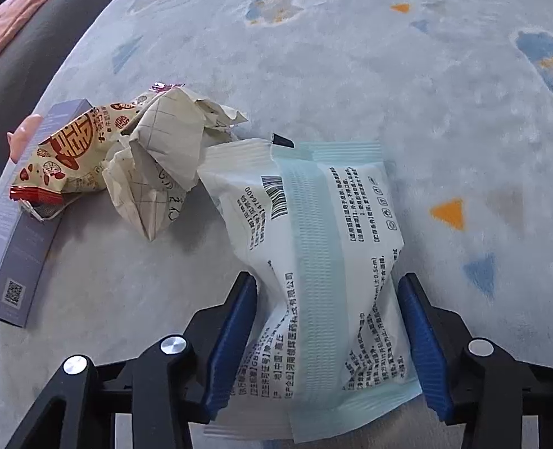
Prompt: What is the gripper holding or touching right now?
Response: a white and pale teal packet

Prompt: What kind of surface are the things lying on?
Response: They are on a pale grey-blue surface patterned with blue and orange triangles.

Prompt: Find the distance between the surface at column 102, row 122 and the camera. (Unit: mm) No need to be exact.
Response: 185 mm

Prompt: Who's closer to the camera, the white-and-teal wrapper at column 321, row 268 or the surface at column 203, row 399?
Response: the surface at column 203, row 399

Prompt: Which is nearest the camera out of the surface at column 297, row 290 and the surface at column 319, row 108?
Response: the surface at column 297, row 290

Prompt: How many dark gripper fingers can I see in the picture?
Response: There are two dark gripper fingers.

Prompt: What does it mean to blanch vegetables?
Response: boil briefly, then cool in ice water

